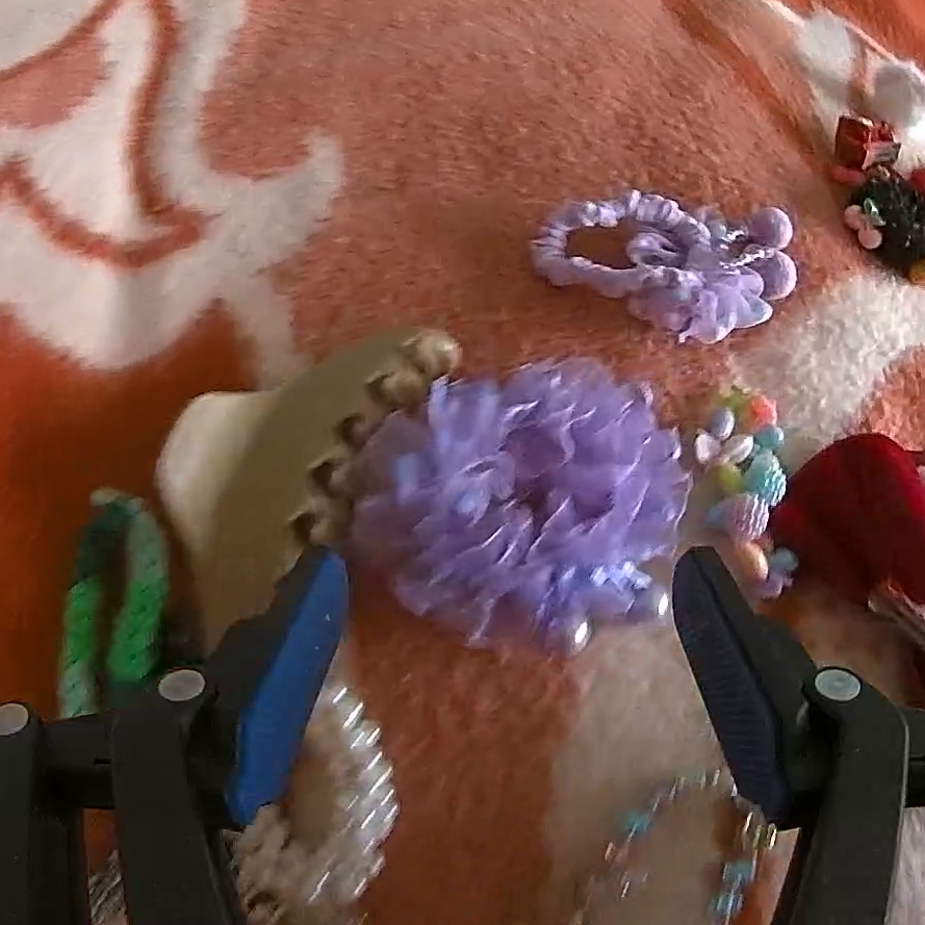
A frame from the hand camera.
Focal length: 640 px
Cropping away the lower part of the picture bit by bit, which of the fluffy purple scrunchie seen at (530, 502) or the lilac scrunchie seen at (665, 257) is the last to remain? The lilac scrunchie
Is it false that the lilac scrunchie seen at (665, 257) sits right of the photo's centre? No
